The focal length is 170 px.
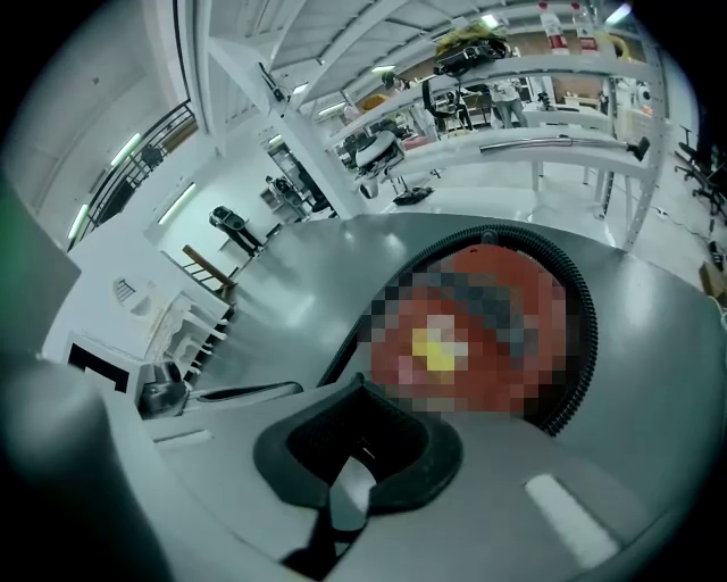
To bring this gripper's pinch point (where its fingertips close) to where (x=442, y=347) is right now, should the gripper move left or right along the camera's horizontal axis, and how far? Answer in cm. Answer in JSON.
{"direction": "right", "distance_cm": 9.2}

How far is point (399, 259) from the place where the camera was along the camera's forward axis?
0.958 metres

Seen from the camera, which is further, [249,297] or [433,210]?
[249,297]

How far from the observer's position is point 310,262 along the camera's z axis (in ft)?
5.308

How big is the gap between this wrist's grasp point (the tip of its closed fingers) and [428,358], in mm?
108

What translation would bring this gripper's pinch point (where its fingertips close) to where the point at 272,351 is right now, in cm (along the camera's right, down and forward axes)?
(-63.2, 33.9, 99.6)

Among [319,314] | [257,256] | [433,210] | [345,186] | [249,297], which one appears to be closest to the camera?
[319,314]

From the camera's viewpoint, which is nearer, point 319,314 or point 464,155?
point 464,155

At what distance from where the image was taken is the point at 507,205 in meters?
0.899

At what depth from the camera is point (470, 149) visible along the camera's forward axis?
2.082 feet

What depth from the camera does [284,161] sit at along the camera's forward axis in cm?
398.0

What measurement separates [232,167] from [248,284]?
337.1cm

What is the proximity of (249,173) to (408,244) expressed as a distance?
15.998 ft

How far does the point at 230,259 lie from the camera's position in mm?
3590

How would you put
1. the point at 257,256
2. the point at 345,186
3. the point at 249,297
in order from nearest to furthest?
1. the point at 345,186
2. the point at 249,297
3. the point at 257,256

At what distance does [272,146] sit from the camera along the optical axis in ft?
11.986

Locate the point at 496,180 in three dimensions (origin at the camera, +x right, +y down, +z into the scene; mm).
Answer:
(1488, -1288, 1407)

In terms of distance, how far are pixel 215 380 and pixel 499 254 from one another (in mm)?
2259

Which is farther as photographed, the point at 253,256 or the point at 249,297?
the point at 253,256

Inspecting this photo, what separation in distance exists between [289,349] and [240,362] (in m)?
0.696

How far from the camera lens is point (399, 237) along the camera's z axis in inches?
43.07

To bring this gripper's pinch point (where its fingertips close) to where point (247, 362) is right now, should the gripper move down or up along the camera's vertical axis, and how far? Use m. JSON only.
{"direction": "down", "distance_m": 0.484}

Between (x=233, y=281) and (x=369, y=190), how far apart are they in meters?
3.391

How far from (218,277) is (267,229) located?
1.963 m

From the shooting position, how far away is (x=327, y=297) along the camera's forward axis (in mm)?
1116

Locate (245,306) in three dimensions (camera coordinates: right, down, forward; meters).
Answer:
(-1.491, 0.130, 1.952)

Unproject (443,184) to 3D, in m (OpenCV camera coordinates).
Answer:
(1.028, -1.420, 1.853)
